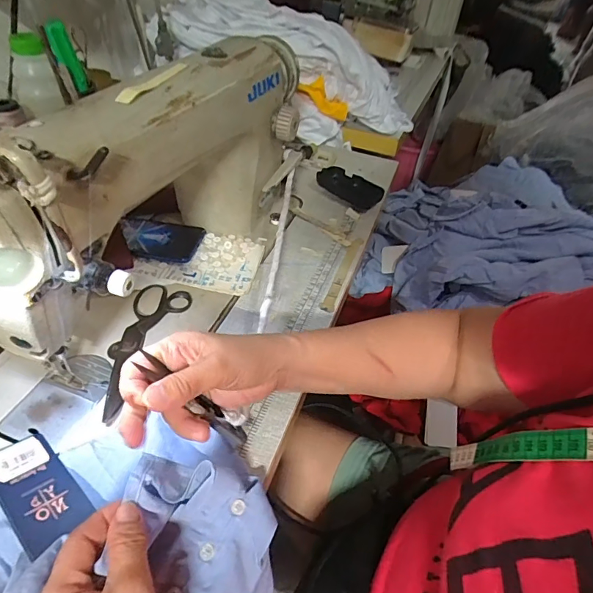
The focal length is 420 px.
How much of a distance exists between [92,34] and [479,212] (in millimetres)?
730

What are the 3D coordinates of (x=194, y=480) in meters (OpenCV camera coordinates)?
(-0.072, 0.130, 0.298)

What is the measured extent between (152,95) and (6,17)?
38.9 cm

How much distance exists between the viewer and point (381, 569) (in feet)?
1.144

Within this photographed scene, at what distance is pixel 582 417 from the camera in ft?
0.816

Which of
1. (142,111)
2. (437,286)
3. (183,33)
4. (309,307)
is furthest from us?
(183,33)

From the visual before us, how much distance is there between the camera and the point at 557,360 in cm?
29.3

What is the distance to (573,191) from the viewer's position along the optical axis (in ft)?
3.789

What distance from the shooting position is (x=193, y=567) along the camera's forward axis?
283 millimetres

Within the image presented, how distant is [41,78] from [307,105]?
0.427 m

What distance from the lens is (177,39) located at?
0.719m

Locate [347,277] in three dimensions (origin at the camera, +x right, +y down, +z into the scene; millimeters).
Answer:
(65, -24, 538)

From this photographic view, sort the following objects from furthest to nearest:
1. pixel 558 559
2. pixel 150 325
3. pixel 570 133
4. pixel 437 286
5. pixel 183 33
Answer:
pixel 570 133 > pixel 183 33 > pixel 437 286 > pixel 150 325 > pixel 558 559

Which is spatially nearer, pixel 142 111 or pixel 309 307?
pixel 142 111

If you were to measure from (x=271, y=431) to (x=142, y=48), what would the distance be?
724mm

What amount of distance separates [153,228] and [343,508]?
0.422 metres

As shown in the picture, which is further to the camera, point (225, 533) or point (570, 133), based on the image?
point (570, 133)

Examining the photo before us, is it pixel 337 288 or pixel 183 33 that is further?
pixel 183 33

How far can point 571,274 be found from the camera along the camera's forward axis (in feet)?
2.126

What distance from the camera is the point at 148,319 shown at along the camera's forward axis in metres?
0.458

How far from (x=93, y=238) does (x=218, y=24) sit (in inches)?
23.85

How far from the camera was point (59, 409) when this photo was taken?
38.0 centimetres

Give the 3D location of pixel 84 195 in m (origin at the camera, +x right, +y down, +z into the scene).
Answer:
(-0.146, -0.069, 0.289)
